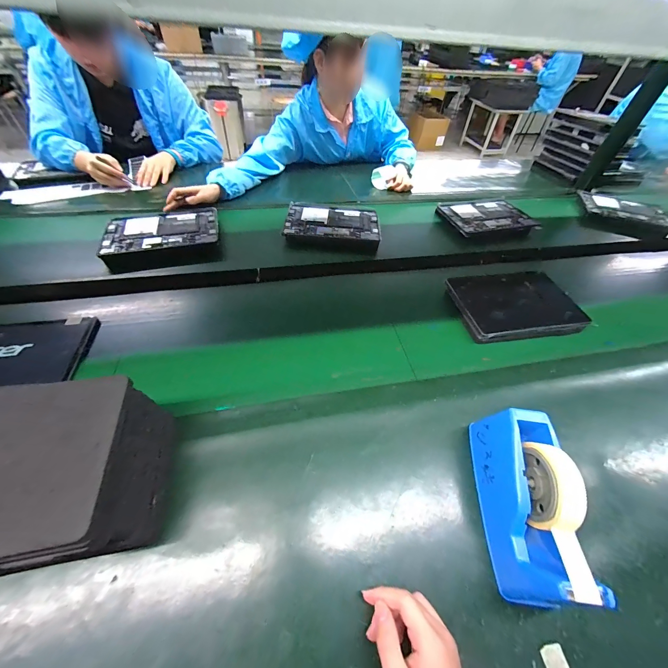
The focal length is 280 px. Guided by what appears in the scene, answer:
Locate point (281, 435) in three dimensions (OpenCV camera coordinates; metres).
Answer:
(-0.077, 0.148, 0.412)

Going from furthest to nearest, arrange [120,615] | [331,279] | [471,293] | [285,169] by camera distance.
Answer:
[285,169] → [331,279] → [471,293] → [120,615]

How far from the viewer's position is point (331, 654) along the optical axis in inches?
11.45

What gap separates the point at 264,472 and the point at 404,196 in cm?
95.9

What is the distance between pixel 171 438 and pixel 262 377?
15.9 cm

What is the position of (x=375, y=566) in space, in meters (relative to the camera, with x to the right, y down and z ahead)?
(0.049, 0.274, 0.334)

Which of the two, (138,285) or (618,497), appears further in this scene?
(138,285)

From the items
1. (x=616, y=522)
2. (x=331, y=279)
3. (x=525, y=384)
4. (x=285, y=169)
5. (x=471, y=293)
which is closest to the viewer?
(x=616, y=522)

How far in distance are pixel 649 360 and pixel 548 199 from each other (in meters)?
0.776

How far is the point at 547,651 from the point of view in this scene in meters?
0.303

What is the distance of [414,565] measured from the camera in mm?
337

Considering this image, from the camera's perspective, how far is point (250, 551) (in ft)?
1.110

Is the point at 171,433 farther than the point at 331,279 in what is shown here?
No

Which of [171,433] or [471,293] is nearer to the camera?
[171,433]

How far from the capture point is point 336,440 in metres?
0.418

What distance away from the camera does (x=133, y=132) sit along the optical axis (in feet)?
3.284

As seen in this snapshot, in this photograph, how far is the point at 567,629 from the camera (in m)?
0.314

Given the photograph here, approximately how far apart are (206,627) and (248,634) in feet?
0.148

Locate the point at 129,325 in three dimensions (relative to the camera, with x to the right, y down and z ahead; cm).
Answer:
(-38.8, -1.7, 53.6)

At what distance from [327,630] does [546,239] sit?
126.8 cm

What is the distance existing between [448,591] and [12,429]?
19.44 inches

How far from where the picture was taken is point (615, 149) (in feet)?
3.067

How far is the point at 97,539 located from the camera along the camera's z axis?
0.813 feet
